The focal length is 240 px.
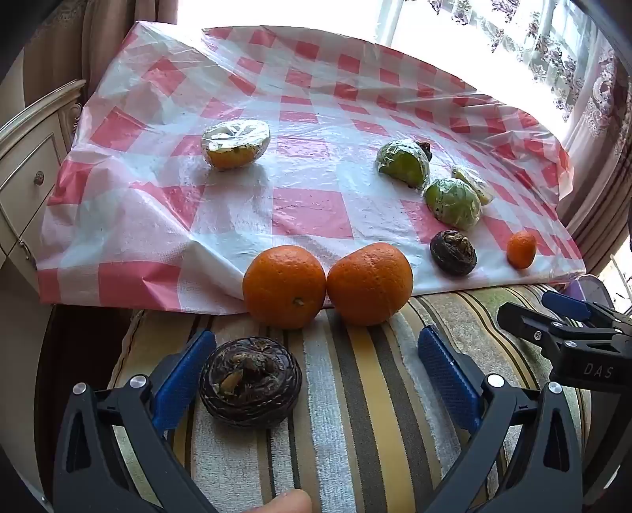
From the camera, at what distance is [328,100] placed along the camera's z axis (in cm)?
42.8

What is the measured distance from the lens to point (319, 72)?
1.466 feet

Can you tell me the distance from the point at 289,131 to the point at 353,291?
0.248 m

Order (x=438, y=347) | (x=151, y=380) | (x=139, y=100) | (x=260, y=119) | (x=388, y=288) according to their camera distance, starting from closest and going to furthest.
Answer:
(x=151, y=380)
(x=438, y=347)
(x=388, y=288)
(x=139, y=100)
(x=260, y=119)

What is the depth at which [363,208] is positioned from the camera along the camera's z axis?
0.641 feet

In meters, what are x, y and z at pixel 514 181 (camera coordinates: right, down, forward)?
(0.452, -0.185, 0.401)

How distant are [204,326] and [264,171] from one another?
0.481 feet

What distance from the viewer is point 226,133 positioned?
18.1 centimetres

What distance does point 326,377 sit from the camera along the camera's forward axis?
0.094 metres

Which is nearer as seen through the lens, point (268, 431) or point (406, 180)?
point (268, 431)

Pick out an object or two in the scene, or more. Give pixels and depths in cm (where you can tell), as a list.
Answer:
- striped towel (367, 426): 7.6 cm
- cream drawer cabinet (31, 189)
- dark brown wrinkled fruit (250, 381): 7.4 cm
- red-checked cloth (312, 205): 18.6 cm

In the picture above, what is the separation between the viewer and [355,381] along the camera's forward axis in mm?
92

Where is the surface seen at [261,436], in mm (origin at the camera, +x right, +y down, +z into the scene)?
(-22, 67, 74)

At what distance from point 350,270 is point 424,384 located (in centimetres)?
6.2

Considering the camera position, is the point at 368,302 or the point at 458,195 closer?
the point at 368,302

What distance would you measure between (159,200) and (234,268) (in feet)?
0.263

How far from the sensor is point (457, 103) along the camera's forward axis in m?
0.503

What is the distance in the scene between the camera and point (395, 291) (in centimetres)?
10.8
